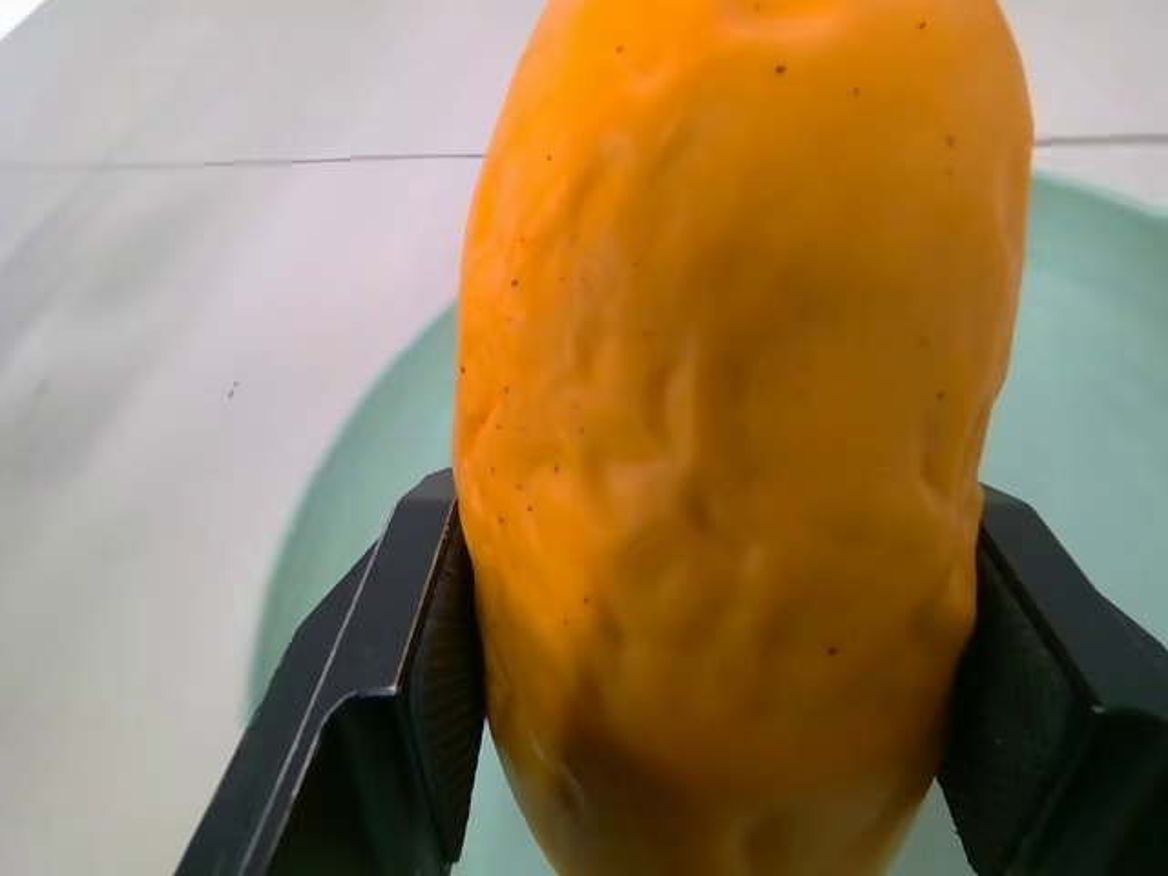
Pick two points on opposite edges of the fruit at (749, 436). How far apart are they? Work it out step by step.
Physical span: about 4.5 cm
Opposite edges: (455, 426), (980, 445)
Span in the image = sqrt((980 - 455)^2 + (445 - 426)^2) = 525 px
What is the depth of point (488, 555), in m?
0.07
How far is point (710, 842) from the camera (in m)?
0.06
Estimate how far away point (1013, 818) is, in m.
0.06
